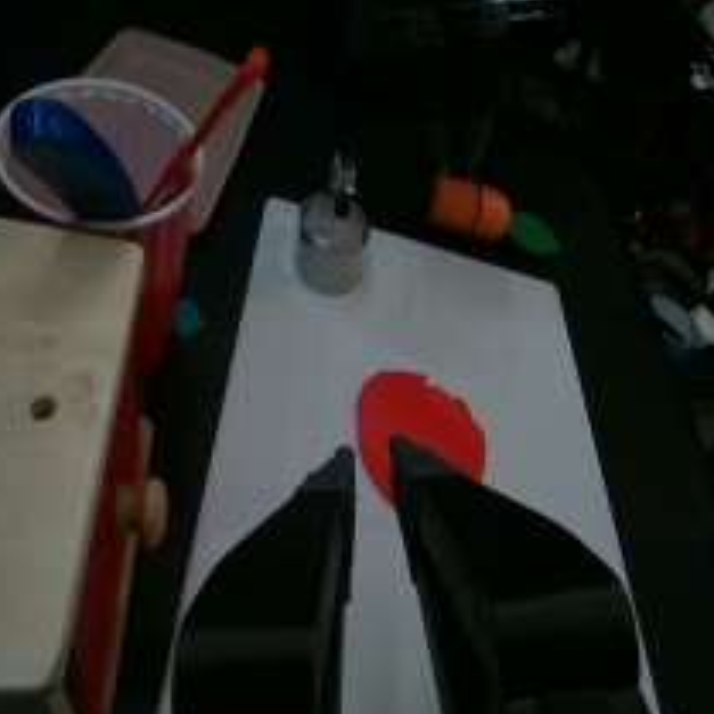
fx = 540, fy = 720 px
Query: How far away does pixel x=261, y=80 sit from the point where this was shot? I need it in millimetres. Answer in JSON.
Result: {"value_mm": 557}
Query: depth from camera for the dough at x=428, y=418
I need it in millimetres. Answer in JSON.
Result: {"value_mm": 366}
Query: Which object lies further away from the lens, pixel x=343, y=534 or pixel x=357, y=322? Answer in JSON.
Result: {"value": "pixel x=357, y=322"}
